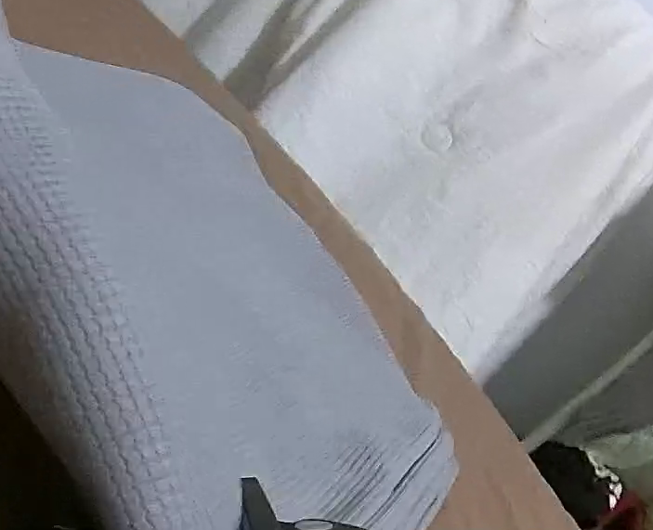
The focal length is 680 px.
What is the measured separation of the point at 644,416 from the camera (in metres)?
0.957

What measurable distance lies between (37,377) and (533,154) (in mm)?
855

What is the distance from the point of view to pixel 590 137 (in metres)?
0.881

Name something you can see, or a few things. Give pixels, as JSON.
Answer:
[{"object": "grey waffle-knit garment", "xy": [52, 215]}]

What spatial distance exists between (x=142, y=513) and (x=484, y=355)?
82.9 cm

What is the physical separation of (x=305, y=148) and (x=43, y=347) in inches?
30.58

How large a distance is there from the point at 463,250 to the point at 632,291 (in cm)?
39.9

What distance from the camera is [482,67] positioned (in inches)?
35.07

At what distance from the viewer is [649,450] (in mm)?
1027

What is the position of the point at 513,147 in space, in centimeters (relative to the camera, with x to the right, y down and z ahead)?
(24.7, -15.5, 88.0)

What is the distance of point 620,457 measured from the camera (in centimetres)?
104.9

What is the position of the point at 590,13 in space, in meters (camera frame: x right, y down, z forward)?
(0.395, -0.365, 0.913)

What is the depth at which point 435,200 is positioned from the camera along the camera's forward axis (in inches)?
34.47

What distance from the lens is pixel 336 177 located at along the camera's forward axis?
0.870 m

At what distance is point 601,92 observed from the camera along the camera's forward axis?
0.890 m
